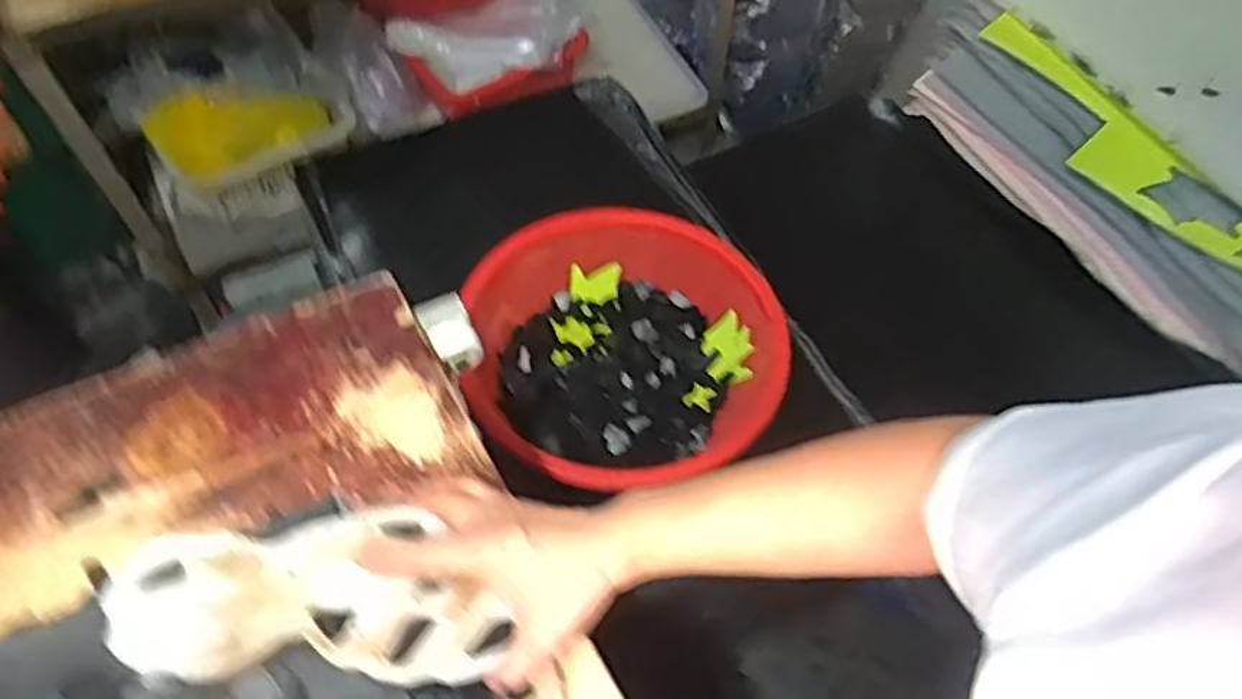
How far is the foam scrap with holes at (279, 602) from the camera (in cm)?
49.7
